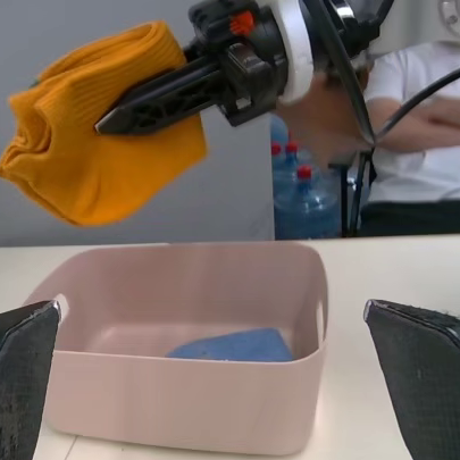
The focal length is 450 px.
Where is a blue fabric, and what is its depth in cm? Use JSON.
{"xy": [258, 345], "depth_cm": 39.7}
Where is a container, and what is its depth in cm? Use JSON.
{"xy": [140, 402], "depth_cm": 31.5}
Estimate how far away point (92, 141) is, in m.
0.242
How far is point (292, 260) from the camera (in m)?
0.388
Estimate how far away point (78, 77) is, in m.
0.221
